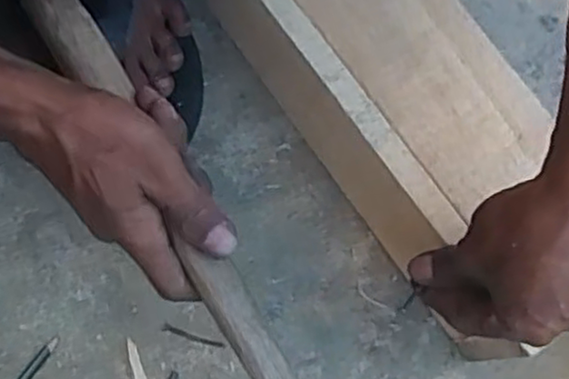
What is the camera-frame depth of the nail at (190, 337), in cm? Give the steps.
Opposite edges: (162, 326), (224, 347)
Real size across the line of sight ≈ 4.9 cm
Apparent size = √((224 − 162)² + (347 − 326)²) = 65 px
Focal length ≈ 710 px
Depth = focal length × real size ÷ apparent size = 710 × 4.9 ÷ 65 = 53.5 cm
